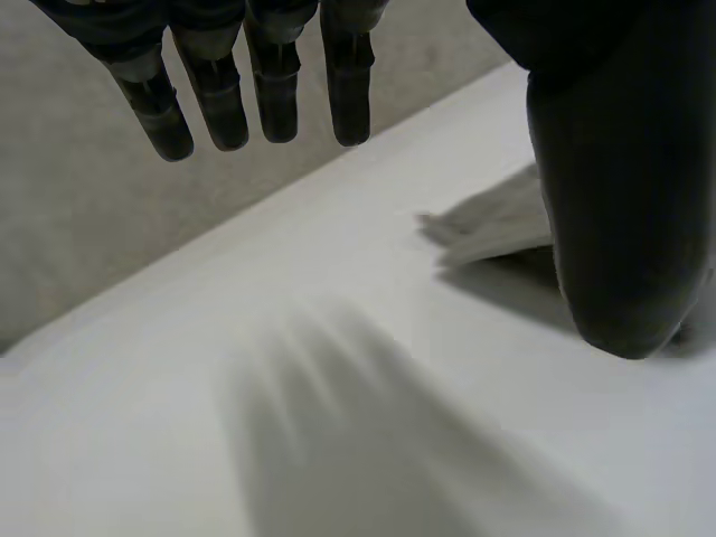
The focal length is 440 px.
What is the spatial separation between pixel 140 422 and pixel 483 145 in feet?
1.398

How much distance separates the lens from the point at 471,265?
1.010ft

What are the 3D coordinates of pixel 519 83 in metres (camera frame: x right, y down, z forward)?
(0.238, -0.281, 0.648)

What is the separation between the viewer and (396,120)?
0.738 meters

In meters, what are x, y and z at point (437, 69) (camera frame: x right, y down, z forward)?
(0.134, -0.345, 0.744)

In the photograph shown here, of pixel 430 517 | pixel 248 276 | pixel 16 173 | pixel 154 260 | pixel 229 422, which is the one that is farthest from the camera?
pixel 154 260

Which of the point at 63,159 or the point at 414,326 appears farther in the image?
the point at 63,159

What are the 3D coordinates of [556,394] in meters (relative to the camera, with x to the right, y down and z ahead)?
(0.093, 0.058, 0.206)

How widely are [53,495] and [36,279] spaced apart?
0.403 metres

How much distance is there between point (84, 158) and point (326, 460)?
1.775 feet

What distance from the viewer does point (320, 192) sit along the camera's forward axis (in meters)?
0.584

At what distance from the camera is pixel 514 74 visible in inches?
27.85

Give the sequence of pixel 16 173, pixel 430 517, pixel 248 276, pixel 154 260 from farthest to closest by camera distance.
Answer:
pixel 154 260
pixel 16 173
pixel 248 276
pixel 430 517

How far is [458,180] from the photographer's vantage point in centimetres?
43.4

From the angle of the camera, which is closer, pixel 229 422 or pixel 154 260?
pixel 229 422

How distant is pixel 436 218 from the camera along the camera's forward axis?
0.384m

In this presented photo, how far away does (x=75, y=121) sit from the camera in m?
0.551

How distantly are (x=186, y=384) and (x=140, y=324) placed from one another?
0.157 meters

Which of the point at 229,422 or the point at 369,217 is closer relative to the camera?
the point at 229,422

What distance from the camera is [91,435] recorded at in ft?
1.049

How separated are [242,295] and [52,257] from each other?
0.349 m

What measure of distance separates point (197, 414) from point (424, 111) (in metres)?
0.613

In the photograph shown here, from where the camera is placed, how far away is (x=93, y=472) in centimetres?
28.5
